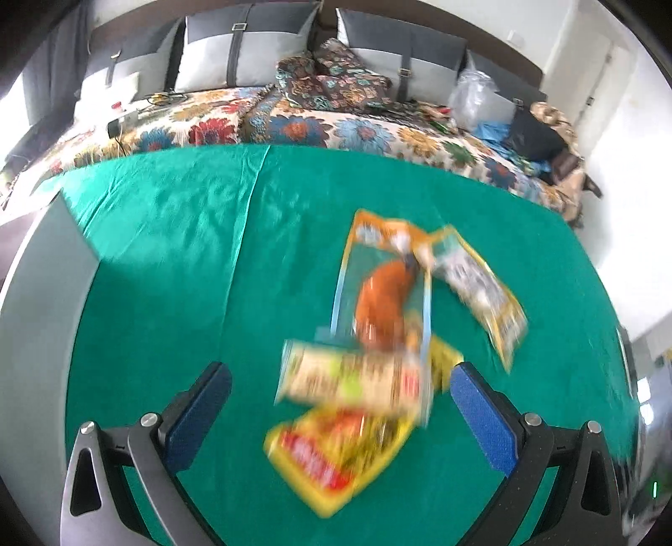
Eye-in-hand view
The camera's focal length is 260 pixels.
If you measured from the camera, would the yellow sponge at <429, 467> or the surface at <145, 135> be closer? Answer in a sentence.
I don't see any yellow sponge in this image.
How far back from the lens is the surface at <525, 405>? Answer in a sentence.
The camera is separated from the surface at <525, 405> by 18.9 centimeters.
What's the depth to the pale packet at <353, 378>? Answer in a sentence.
In this image, the depth of the pale packet at <353, 378> is roughly 15.4 centimeters.
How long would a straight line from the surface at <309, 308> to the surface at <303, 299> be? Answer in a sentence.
The Euclidean distance from the surface at <309, 308> to the surface at <303, 299> measures 1.0 centimeters.
